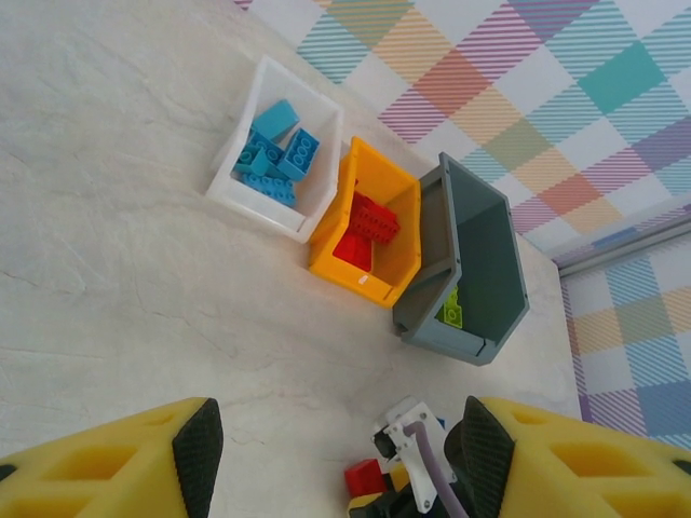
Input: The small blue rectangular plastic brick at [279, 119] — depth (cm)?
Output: 51.0 centimeters or so.
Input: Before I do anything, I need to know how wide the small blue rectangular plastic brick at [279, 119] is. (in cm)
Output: Maybe 4.8 centimeters.
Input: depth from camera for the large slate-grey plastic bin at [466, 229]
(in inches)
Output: Estimated at 26.9 inches.
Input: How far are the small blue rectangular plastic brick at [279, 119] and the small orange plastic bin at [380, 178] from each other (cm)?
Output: It comes to 15.3 centimeters.
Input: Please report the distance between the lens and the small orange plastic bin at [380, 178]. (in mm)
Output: 567 millimeters from the camera.
